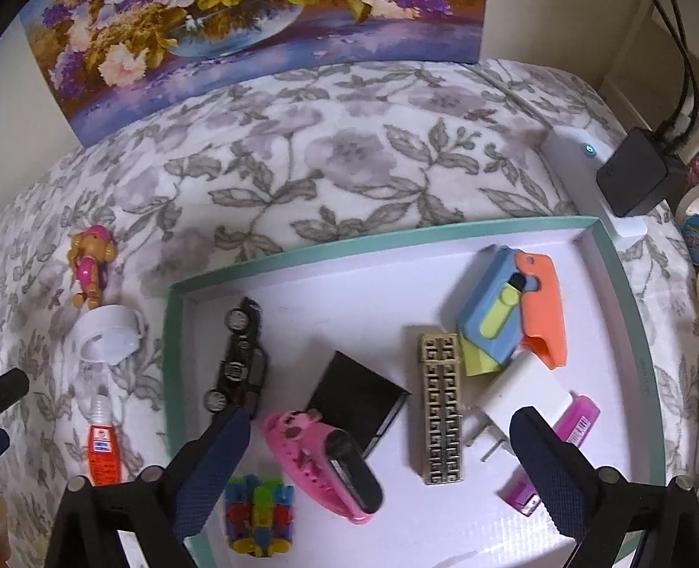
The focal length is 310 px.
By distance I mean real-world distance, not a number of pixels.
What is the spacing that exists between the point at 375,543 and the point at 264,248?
202 mm

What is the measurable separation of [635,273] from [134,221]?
44.4 centimetres

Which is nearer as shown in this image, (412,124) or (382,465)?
(382,465)

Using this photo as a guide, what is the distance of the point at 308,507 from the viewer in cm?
14.4

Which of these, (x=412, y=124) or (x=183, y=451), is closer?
(x=183, y=451)

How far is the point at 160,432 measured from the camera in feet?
0.560

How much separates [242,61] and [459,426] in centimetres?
42.0

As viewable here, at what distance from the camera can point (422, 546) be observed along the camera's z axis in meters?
0.128

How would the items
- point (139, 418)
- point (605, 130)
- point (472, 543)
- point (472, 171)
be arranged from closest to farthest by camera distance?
1. point (472, 543)
2. point (139, 418)
3. point (472, 171)
4. point (605, 130)

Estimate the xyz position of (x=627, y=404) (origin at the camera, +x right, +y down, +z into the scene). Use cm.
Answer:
(18.8, 7.7, 13.8)

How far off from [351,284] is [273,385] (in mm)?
77

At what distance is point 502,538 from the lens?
122 millimetres

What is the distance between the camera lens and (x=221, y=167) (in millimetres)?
250

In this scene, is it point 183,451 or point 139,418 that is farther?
point 139,418

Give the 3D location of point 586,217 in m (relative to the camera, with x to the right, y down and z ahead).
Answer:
(0.158, -0.050, 0.165)

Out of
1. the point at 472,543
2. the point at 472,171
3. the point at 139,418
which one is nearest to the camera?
the point at 472,543

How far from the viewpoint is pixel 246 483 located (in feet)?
0.433

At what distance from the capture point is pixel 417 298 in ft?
0.608

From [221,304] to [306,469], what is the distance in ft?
0.383

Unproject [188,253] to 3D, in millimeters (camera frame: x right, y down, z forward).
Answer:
(-124, -26, 220)

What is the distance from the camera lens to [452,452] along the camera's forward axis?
135 mm

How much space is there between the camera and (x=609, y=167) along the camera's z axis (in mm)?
158

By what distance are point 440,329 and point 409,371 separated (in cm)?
3.1
